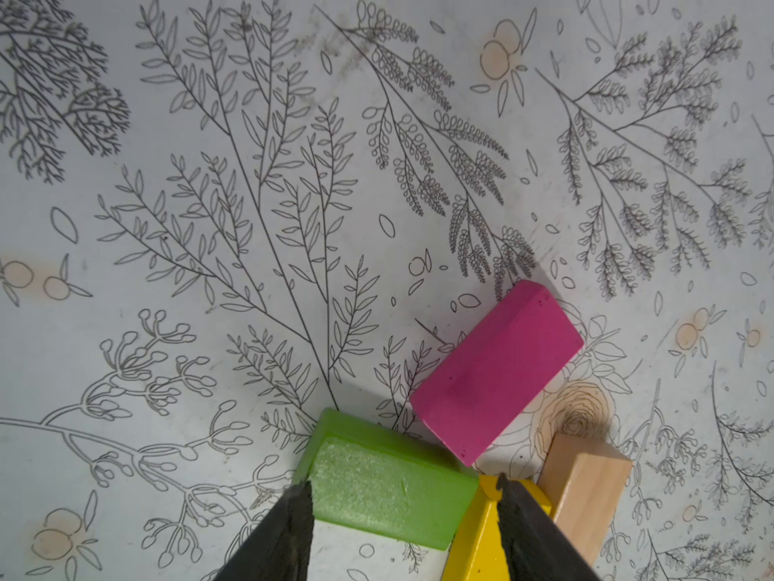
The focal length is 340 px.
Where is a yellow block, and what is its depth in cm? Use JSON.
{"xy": [472, 550], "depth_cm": 13.3}
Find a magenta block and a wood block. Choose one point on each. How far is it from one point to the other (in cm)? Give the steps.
Magenta block: at (495, 371), depth ≈ 11.9 cm
Wood block: at (585, 487), depth ≈ 13.9 cm
Difference in the image plane ≈ 6.4 cm
Depth difference = 13.9 − 11.9 = 2.0 cm
Straight-line distance = √(difference in the image plane² + depth difference²) = √(6.4² + 2.0²) = 6.7 cm
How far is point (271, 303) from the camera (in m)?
0.110
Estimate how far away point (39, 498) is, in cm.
10.4
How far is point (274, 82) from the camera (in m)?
0.098
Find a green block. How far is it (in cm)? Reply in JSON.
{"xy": [381, 492], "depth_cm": 11.6}
